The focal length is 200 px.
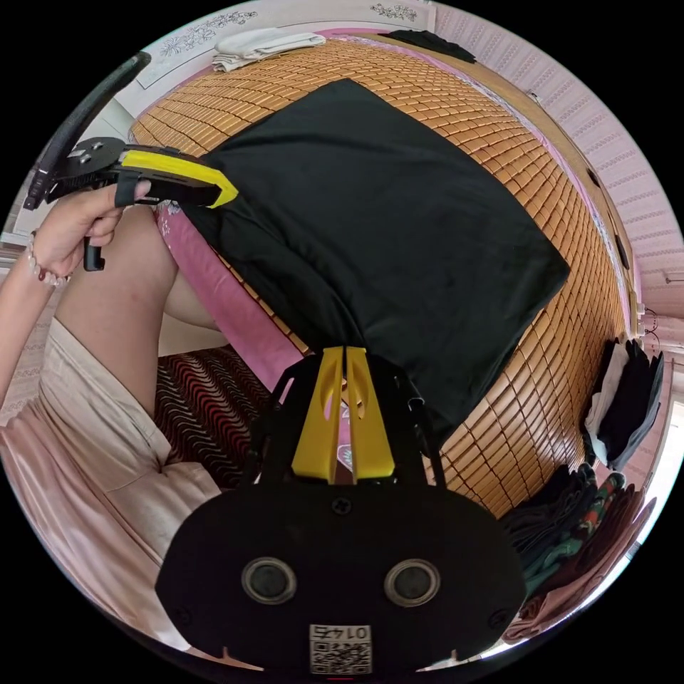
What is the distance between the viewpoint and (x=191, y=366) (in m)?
0.366

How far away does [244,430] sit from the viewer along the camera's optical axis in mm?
376

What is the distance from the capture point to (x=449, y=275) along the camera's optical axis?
17.5 cm

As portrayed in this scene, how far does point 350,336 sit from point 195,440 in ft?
1.018

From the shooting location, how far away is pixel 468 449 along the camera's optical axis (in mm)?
207

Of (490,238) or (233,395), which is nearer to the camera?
(490,238)

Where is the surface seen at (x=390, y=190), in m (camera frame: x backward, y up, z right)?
(-0.170, 0.169, 0.050)

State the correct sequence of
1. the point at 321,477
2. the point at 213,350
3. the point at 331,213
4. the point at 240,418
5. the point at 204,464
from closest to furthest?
the point at 321,477 < the point at 331,213 < the point at 204,464 < the point at 240,418 < the point at 213,350

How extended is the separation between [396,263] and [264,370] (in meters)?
0.177

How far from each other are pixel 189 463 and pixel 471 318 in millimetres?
402

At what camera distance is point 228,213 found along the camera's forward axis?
0.560 ft

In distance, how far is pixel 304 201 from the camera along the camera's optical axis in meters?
0.171

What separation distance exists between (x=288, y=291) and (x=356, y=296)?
0.064 metres

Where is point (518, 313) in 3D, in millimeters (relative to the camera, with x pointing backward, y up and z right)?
(-174, 42, 200)

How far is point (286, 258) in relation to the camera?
0.178 m

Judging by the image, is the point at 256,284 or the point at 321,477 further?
the point at 256,284

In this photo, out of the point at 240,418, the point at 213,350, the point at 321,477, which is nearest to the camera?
the point at 321,477

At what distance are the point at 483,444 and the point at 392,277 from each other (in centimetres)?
23.8

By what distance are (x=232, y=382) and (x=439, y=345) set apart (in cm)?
46.6

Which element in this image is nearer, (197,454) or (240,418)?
(197,454)

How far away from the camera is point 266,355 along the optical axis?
0.201m

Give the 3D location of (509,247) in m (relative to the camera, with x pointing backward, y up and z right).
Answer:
(-0.173, 0.124, 0.202)

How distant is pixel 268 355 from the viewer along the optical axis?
199 millimetres
